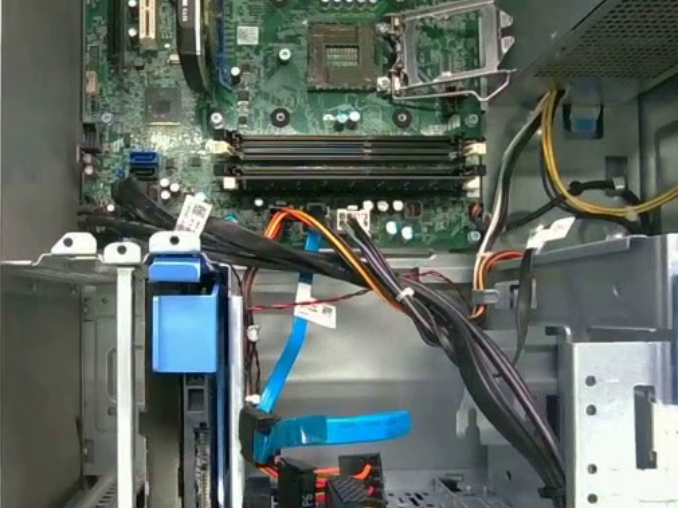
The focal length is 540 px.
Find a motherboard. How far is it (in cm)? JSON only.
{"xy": [238, 86], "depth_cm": 32.4}
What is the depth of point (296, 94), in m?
0.325
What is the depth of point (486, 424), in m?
0.280
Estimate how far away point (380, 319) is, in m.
0.341
